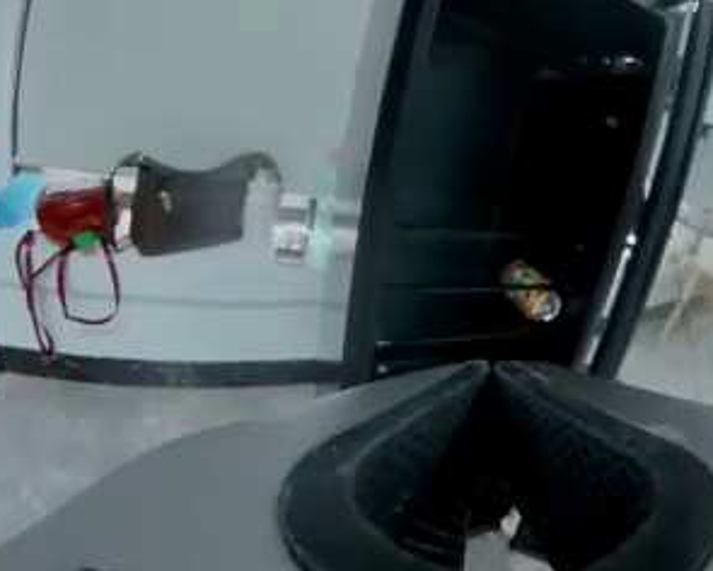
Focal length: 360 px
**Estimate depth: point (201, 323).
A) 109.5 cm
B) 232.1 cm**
A)

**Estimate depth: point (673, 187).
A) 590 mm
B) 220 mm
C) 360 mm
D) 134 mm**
C)

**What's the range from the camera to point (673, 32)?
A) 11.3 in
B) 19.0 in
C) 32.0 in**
A)

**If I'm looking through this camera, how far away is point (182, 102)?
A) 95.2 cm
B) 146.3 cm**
A)

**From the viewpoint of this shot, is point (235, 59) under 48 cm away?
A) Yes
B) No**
B)

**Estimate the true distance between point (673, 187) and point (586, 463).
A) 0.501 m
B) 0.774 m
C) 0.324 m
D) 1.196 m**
A)

